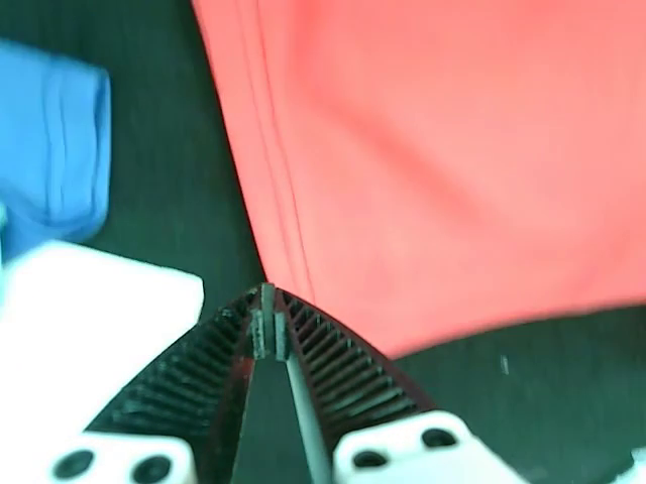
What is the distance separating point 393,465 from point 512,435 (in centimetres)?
21.5

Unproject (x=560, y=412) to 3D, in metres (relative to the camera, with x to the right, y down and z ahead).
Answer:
(0.133, 0.095, 0.246)

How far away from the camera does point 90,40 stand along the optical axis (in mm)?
172

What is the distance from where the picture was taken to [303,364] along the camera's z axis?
98 mm

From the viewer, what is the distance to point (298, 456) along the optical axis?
0.837ft

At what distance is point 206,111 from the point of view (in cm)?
18.5

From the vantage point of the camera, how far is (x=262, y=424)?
0.245 meters

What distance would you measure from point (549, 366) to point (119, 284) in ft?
0.701

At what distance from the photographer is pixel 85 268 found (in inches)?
7.94

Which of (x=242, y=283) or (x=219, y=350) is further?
(x=242, y=283)

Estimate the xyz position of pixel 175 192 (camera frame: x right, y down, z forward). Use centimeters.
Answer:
(-5.9, -1.9, 19.7)

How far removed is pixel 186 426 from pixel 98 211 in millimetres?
137

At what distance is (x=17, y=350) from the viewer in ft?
0.714

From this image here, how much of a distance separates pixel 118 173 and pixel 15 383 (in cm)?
12.3

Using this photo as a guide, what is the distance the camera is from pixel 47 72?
0.169 m

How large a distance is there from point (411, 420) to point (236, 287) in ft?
0.470

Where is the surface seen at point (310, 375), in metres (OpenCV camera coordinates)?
(0.000, 0.029, 0.095)

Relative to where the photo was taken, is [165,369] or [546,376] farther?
[546,376]

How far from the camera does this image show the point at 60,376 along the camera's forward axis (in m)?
0.225

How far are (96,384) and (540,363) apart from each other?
8.78 inches
